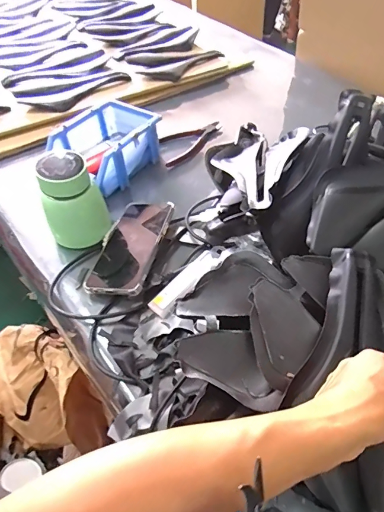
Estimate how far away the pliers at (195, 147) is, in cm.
73.1
